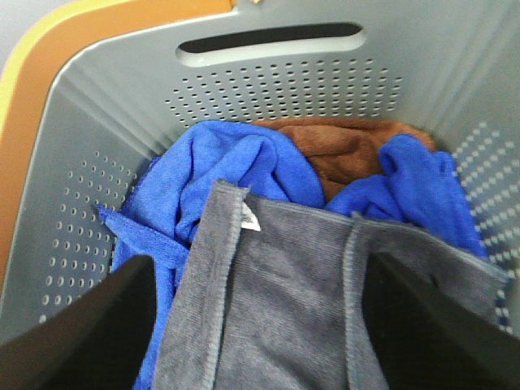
Which direction, left or right, would you tug the towel seen at x=340, y=146 to get it farther from the middle of the image?
Right
Splitting the image down the middle and listing items per half, on which half's list, right or left, does the bright blue cloth seen at x=419, y=192 appear?
Right
